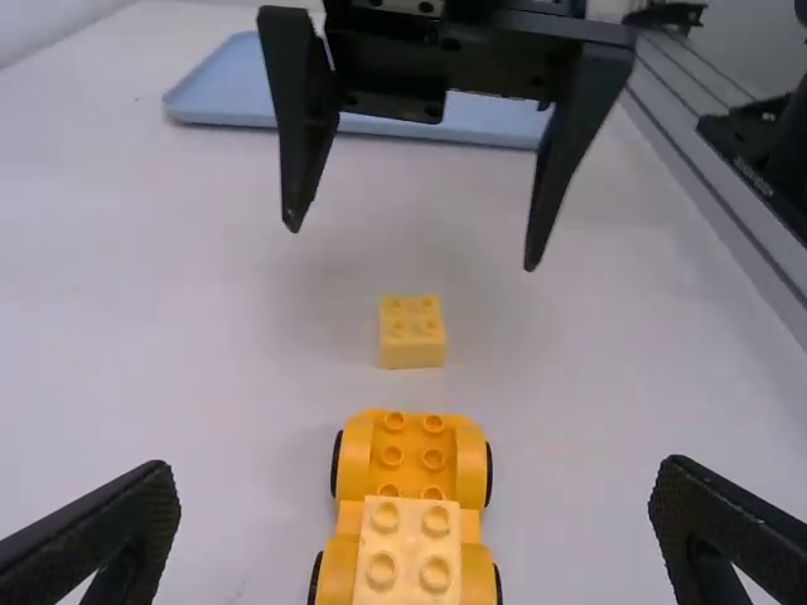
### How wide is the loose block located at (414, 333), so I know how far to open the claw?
3.4 centimetres

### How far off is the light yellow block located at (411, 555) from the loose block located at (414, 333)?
11.7 centimetres

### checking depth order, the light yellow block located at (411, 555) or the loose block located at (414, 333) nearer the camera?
The light yellow block

